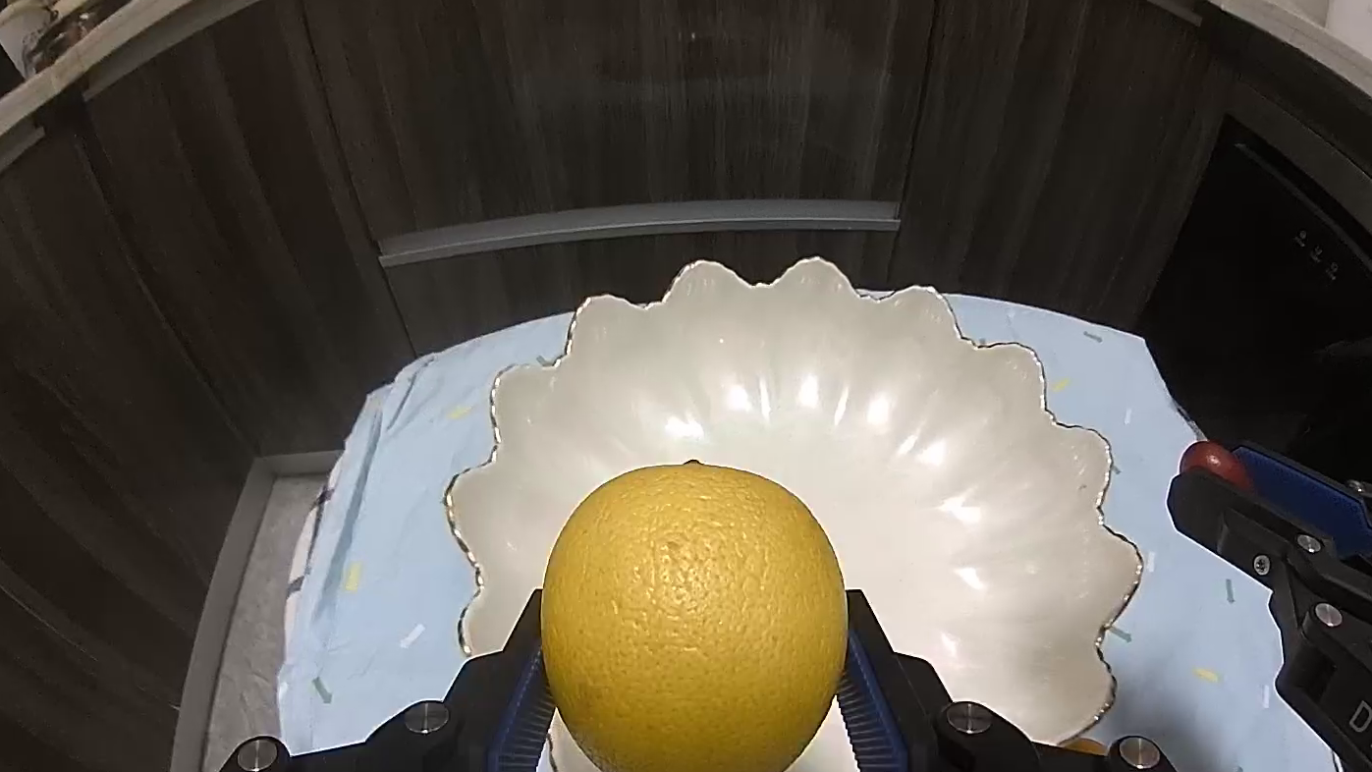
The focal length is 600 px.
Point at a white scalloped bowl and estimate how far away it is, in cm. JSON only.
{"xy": [957, 501], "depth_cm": 28.8}
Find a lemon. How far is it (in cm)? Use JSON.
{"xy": [694, 589], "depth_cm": 8.2}
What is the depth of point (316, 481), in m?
0.894
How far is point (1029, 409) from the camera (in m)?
0.269
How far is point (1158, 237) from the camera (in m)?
0.594
